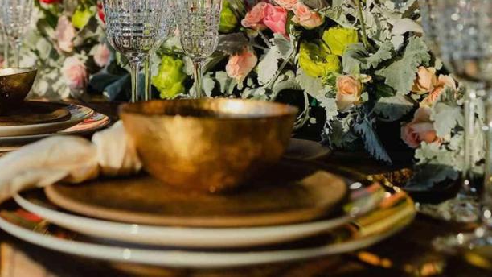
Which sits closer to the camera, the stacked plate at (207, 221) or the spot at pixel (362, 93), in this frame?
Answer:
stacked plate at (207, 221)
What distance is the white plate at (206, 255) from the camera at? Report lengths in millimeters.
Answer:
769
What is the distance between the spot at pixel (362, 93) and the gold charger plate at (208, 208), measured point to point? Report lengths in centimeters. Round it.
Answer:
34
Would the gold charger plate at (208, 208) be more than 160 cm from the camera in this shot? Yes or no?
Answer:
no
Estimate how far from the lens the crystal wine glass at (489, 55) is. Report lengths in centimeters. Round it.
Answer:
88
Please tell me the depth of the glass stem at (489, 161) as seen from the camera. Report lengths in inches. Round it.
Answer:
35
